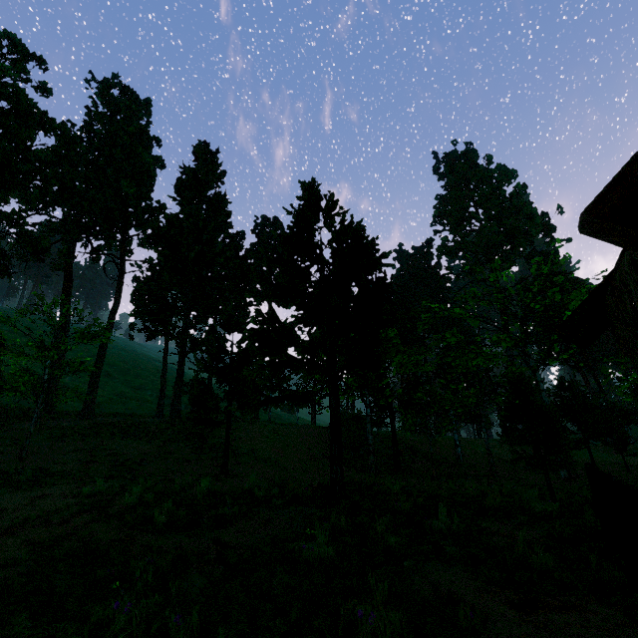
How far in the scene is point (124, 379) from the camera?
52.1m

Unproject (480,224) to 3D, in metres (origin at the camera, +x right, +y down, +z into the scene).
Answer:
(26.55, -15.44, 52.28)

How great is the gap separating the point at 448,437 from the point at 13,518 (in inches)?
1644

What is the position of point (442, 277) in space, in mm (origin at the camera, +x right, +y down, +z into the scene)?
(23349, -7846, 60500)

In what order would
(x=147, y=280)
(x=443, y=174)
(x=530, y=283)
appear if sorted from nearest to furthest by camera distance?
(x=147, y=280) < (x=530, y=283) < (x=443, y=174)

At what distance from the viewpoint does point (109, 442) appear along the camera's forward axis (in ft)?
65.2

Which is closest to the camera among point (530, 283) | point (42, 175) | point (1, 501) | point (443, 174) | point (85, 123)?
point (1, 501)

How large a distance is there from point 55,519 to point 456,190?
63.2 metres

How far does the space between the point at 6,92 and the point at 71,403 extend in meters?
28.8

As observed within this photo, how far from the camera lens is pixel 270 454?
2259 centimetres

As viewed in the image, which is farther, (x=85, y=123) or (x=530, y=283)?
(x=530, y=283)

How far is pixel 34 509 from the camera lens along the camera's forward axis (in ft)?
28.0

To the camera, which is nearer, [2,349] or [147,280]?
[2,349]

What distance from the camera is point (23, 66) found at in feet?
80.6

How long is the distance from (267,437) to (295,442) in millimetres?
2302

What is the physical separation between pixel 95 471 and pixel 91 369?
508cm

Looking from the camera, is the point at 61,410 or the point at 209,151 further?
the point at 209,151

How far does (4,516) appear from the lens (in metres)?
8.08

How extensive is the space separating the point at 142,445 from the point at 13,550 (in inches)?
667

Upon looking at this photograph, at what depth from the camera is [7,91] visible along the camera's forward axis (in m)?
22.6

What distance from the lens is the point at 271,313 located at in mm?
8695

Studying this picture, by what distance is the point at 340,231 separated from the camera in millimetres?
9422

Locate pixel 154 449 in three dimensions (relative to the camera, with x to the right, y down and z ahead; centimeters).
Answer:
(-1032, 814, 1995)
